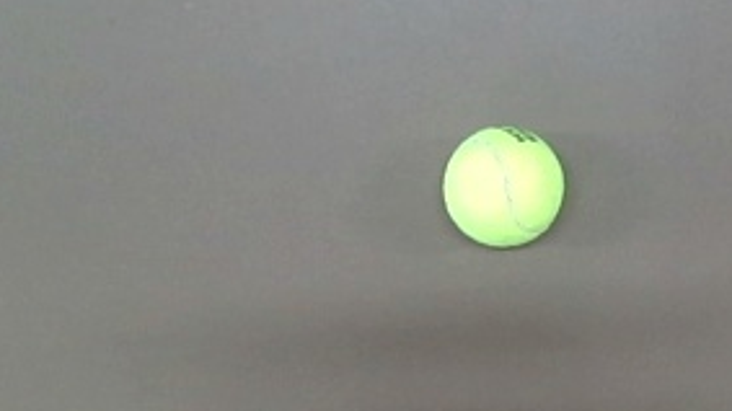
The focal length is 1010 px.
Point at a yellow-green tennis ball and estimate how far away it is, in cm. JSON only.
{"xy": [505, 179], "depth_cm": 52.6}
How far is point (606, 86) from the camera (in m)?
0.574
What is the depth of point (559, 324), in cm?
59.2
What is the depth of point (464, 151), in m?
0.539
